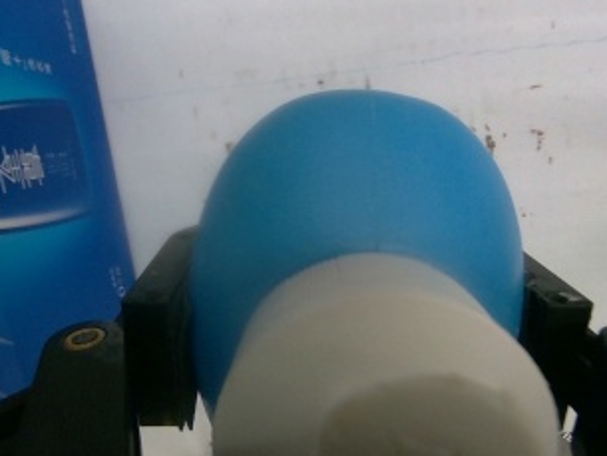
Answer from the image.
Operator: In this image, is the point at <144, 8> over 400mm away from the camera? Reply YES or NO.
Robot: NO
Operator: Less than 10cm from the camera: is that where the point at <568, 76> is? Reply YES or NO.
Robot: NO
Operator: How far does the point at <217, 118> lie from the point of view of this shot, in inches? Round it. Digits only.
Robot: 12
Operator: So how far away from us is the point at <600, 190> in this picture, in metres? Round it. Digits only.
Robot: 0.31
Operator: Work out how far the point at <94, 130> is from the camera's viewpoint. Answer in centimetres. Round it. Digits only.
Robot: 28
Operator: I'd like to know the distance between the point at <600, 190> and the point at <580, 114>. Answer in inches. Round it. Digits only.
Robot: 2
